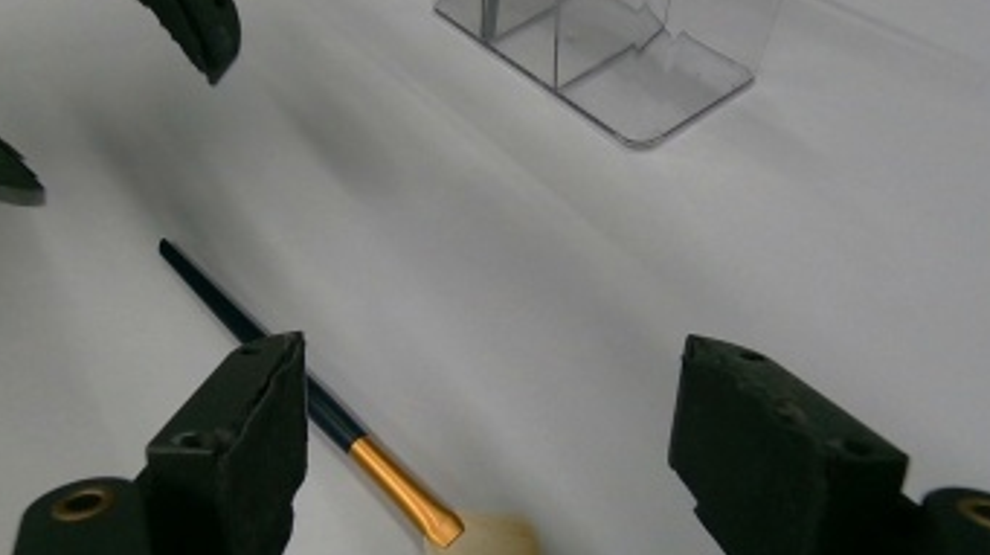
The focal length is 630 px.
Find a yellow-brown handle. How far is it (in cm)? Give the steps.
Position in the image: (428, 512)
Endpoints: (355, 440), (454, 538)
Span in pixels = √((454 − 355)² + (538 − 440)²) = 139 px
True span ≈ 3.5 cm
Distance from the camera = focal length × true span ÷ span in pixels = 630 × 3.5 ÷ 139 = 15.9 cm
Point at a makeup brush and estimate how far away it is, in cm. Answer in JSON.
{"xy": [483, 550], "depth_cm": 14.3}
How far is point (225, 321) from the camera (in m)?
0.20
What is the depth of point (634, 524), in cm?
14.6
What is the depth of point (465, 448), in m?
0.16
